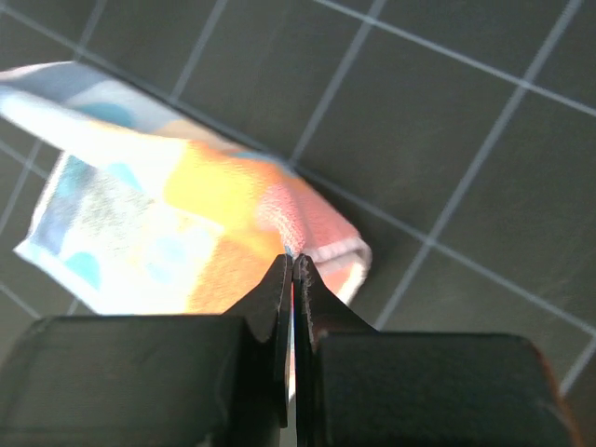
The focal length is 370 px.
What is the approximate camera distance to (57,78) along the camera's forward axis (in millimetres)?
250

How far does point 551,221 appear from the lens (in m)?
0.208

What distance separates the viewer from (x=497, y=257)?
216mm

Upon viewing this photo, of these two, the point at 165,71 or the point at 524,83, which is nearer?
the point at 524,83

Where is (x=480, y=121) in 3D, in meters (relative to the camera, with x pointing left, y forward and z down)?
(-0.110, 0.220, -0.062)

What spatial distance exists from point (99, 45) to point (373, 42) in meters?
0.224

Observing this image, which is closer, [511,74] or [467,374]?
[467,374]

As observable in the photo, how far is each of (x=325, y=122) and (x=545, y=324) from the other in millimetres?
181

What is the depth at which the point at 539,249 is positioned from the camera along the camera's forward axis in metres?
0.210

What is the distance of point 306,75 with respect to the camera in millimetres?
250

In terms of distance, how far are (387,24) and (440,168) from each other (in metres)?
0.100

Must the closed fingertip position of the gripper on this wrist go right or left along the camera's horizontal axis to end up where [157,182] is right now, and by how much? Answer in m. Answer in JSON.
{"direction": "left", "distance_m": 0.073}

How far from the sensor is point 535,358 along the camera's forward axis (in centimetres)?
3.3

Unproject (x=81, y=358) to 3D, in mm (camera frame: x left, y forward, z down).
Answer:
(19, 32, 12)

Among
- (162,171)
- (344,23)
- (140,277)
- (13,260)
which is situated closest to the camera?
(162,171)

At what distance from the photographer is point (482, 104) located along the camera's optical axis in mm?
220

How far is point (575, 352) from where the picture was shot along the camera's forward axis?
8.03 inches

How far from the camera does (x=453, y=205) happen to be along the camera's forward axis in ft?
0.731

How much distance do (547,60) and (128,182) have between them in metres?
0.255

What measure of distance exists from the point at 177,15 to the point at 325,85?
134mm

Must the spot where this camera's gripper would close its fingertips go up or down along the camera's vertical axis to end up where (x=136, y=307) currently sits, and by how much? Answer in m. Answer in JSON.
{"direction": "down", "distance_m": 0.046}

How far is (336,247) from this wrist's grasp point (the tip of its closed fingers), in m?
0.049

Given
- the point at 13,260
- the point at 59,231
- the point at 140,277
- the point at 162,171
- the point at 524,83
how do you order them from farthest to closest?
the point at 13,260 > the point at 59,231 > the point at 140,277 > the point at 524,83 > the point at 162,171

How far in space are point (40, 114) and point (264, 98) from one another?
13.9 cm

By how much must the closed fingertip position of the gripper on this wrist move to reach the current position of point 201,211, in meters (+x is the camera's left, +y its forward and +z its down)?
(0.046, 0.033, -0.024)

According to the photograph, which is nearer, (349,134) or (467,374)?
(467,374)

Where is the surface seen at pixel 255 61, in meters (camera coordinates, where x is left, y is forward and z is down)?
(0.031, 0.260, -0.115)
